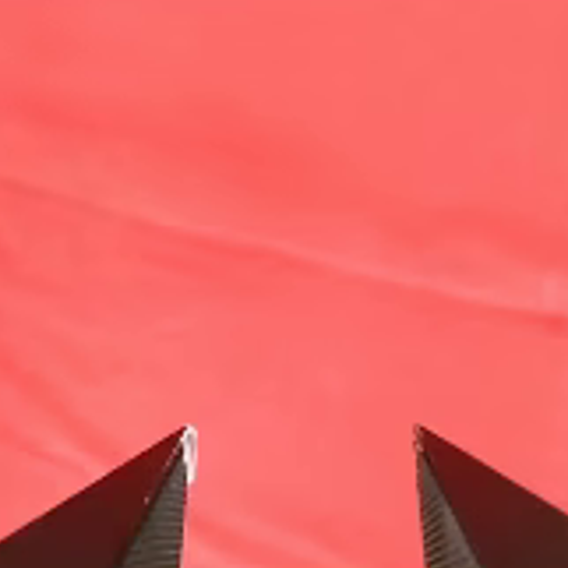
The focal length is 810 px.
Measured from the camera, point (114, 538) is 12 cm away.
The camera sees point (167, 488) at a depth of 14 cm.
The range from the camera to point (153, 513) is 13 cm.
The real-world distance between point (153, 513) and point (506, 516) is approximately 6 cm.
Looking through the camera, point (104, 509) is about 12 cm away.
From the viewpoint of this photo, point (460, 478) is 14 cm away.
